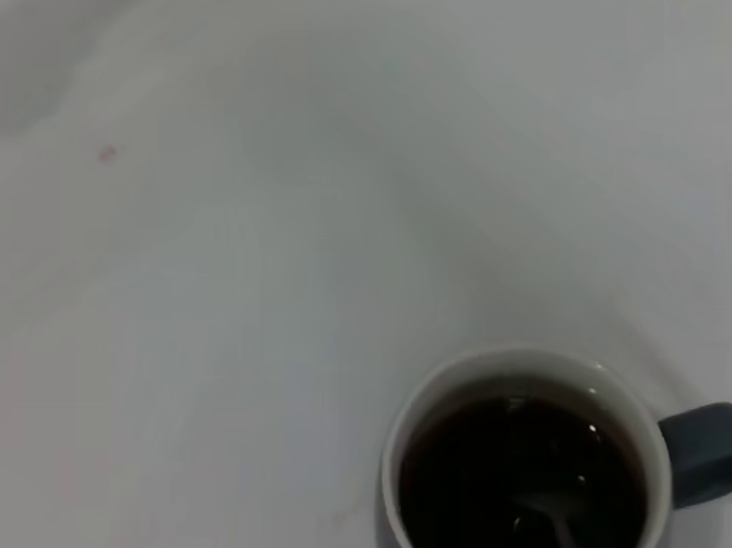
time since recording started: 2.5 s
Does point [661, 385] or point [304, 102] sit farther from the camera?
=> Between point [661, 385] and point [304, 102], the more distant from the lens is point [304, 102].
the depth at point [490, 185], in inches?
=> Point [490, 185] has a depth from the camera of 15.8 inches.
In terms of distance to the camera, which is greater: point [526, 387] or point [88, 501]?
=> Out of point [526, 387] and point [88, 501], the one further from the camera is point [88, 501].
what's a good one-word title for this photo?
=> mug
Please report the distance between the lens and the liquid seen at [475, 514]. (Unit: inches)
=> The depth at the liquid seen at [475, 514] is 11.5 inches.
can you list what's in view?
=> there's a mug of dark liquid on a pale surface, which has a small reddish mark on it.
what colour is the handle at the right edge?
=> dark grey
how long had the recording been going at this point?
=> it had been going for 2.5 s.
